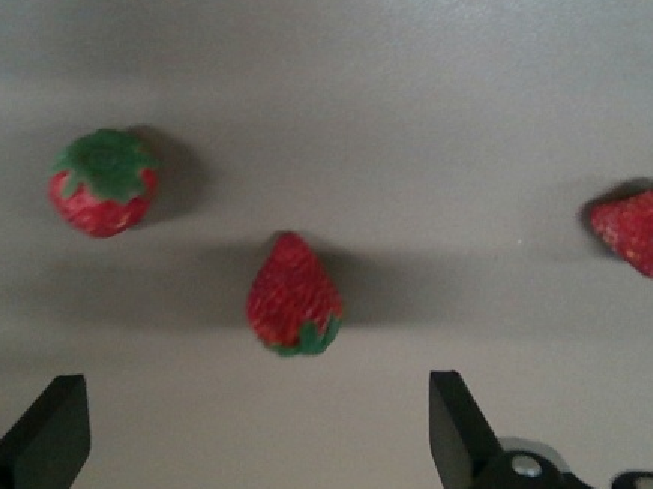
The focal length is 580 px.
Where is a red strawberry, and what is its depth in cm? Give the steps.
Location: (296, 309)
Edge pixels: (271, 348), (319, 265)
Apparent size = √((319 − 271)² + (348 − 265)²) = 96 px
Physical size ≈ 3.0 cm
Distance from the camera = focal length × physical size ÷ apparent size = 580 × 3.0 ÷ 96 = 18.1 cm
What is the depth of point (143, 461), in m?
0.228
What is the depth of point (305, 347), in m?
0.178
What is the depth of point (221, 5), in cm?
17.1
